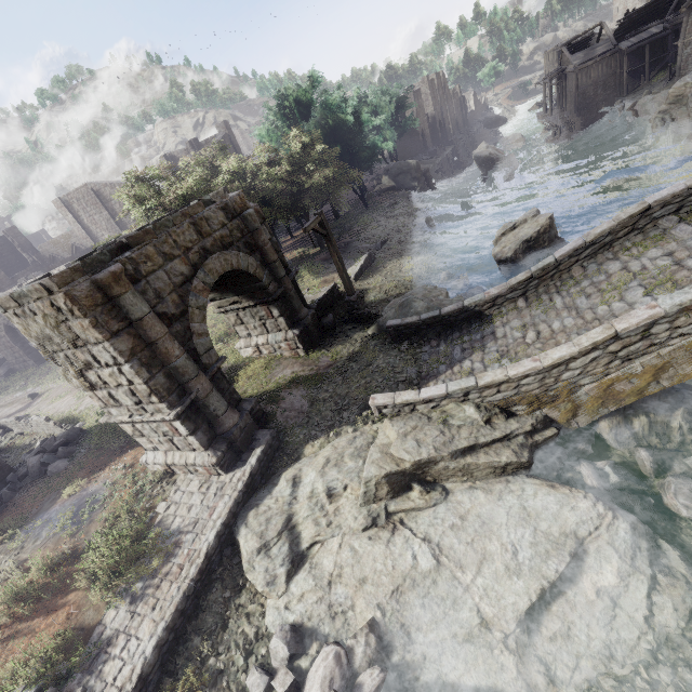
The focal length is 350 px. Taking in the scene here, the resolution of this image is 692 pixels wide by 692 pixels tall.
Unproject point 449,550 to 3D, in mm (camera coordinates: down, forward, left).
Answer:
(4074, 6879, -2053)

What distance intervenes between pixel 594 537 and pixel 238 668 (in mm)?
6962

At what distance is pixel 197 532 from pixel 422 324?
8.83 metres

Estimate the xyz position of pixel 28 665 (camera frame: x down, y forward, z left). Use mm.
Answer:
(6323, 6848, 6281)

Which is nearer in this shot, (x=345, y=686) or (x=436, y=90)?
(x=345, y=686)

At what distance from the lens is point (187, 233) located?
9.59 meters

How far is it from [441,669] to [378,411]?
17.2 ft

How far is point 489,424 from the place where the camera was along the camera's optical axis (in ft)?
27.0

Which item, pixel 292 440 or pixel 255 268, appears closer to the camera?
pixel 292 440

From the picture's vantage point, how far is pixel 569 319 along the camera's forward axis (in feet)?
28.1

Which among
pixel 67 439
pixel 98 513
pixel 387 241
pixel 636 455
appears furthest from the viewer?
pixel 387 241

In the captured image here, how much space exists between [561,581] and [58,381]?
27601 mm

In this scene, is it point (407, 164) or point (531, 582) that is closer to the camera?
point (531, 582)

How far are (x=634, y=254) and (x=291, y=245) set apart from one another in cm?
2918

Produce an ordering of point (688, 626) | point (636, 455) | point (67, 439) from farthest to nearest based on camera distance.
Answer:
point (67, 439)
point (636, 455)
point (688, 626)

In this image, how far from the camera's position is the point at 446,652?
6.01m

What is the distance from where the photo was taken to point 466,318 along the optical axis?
448 inches

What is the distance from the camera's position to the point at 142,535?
8680 mm

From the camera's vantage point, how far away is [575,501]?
6.79 metres

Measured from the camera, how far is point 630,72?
47094mm

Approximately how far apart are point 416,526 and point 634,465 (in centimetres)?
523

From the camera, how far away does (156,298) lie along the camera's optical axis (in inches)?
334

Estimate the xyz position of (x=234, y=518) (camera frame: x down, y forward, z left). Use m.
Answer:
(4.15, 8.32, 2.69)
